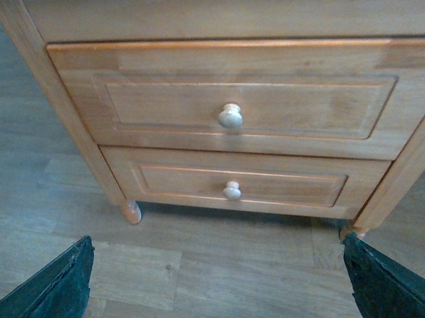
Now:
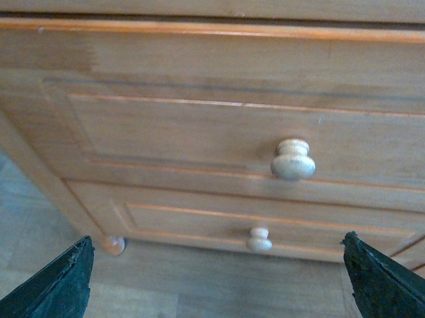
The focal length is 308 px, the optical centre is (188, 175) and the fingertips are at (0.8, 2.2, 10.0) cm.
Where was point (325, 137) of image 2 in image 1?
[247, 101]
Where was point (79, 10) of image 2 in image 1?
[112, 38]
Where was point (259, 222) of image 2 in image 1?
[230, 176]
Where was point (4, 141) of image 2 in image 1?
[65, 118]
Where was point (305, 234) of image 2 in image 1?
[264, 185]
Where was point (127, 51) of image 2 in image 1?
[136, 57]
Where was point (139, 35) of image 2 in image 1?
[142, 49]
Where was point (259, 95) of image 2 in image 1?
[205, 77]
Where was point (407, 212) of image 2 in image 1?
[321, 158]
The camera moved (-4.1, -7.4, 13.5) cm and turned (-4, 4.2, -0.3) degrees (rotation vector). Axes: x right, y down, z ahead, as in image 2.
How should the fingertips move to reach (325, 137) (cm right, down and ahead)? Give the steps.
Match in image 1: (247, 101)
Lens distortion: small
With the camera's turn undone = (247, 101) rotated by (4, -4.2, 0.3) degrees = (225, 79)
Shift in x = 225 - 325 = -100 px
Pixels from centre = 225 - 188 = 37 px
Depth = (focal length × move right - pixels from centre × move ahead) / shift = (308 × (-4.1) - 37 × 13.5) / (-100) = (-1262.8 - 499.5) / (-100) = -1762.3 / (-100) = 17.6 cm
Right of the camera = (x - centre x) × depth / focal length = (325 - 188) × 17.6 / 308 = 7.8 cm
Down from the camera = (y - centre y) × depth / focal length = (137 - 175) × 17.6 / 308 = -2.2 cm
From the fingertips = (right, down, depth) - fingertips = (7.8, -2.2, 17.6) - (0.8, 2.2, 10.0) = (7.0, -4.4, 7.6) cm
Between the fingers? no
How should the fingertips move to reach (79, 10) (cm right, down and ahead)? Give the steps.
Match in image 1: (112, 38)
Lens distortion: small
With the camera's turn undone = (112, 38) rotated by (4, -4.2, 0.3) degrees = (85, 8)
Shift in x = 85 - 79 = 6 px, too small to triangulate
Depth by eye ≈ 13.4 cm
Right of the camera = (x - centre x) × depth / focal length = (79 - 188) × 13.4 / 308 = -4.7 cm
Down from the camera = (y - centre y) × depth / focal length = (10 - 175) × 13.4 / 308 = -7.2 cm
From the fingertips = (right, down, depth) - fingertips = (-4.7, -7.2, 13.4) - (0.8, 2.2, 10.0) = (-5.5, -9.4, 3.4) cm
Between the fingers? no
